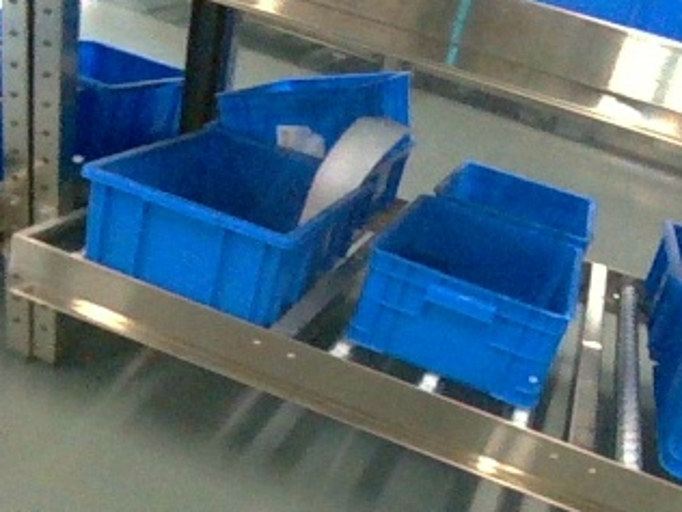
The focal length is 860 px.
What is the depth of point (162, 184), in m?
1.502
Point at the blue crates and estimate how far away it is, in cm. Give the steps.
Pixel: (469, 299)
Endpoints: (372, 256), (564, 334)
Size in the image = √((564 − 372)² + (334 − 256)²) = 207 px
Physical size ≈ 30.2 cm
Depth = focal length × physical size / size in the image = 860 × 30.2 / 207 = 125.5 cm
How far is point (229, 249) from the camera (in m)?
1.260
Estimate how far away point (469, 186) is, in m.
2.021
